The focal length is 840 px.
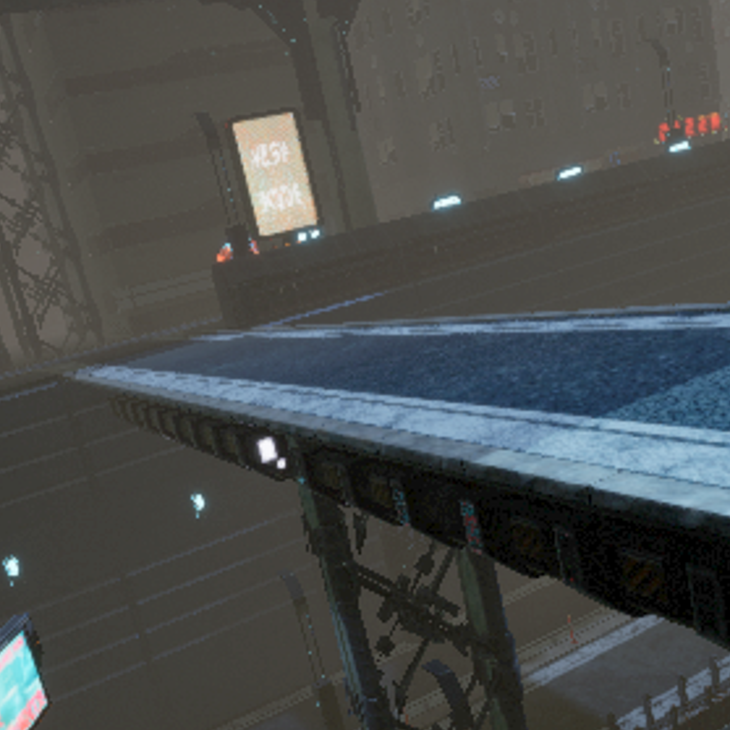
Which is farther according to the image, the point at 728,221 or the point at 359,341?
the point at 728,221

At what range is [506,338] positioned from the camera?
36.2 feet

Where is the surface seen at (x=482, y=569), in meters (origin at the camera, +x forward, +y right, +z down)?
(14.12, 1.98, 3.53)

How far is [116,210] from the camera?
34343 millimetres

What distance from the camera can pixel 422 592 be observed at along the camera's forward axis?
1341cm

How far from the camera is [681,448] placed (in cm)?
517

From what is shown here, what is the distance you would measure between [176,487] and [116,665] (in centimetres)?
562

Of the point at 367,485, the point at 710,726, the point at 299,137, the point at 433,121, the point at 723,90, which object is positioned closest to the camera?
the point at 367,485

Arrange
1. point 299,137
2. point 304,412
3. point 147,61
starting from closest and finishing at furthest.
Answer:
point 304,412 < point 299,137 < point 147,61

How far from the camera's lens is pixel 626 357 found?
8.19 m

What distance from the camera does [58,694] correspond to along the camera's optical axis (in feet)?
76.6

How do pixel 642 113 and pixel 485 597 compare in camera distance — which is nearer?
pixel 485 597

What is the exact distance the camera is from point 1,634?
12.0 m

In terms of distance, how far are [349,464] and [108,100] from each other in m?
28.5

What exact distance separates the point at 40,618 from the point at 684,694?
57.9 ft

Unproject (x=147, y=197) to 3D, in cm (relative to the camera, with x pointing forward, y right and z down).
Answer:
(3495, -902, -674)

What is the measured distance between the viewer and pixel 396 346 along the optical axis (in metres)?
12.7

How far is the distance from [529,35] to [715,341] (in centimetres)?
4062

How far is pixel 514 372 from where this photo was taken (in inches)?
342

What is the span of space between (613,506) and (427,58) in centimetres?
4209

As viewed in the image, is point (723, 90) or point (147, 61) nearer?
point (147, 61)

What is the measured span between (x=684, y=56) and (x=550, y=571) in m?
46.5

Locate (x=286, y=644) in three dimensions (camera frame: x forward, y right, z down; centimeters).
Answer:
(2679, -263, 933)
